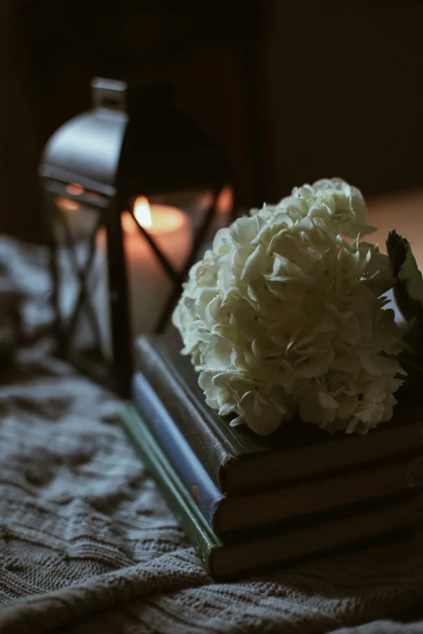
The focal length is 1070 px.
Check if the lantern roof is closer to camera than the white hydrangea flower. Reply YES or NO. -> NO.
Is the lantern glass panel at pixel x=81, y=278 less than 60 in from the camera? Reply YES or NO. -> YES.
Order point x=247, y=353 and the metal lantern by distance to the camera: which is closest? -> Point x=247, y=353.
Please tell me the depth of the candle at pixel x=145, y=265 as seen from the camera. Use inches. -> 33.8 in.
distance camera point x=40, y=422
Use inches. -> 33.3 in.
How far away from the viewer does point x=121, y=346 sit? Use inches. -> 33.4 in.
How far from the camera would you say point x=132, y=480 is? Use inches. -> 29.8 in.
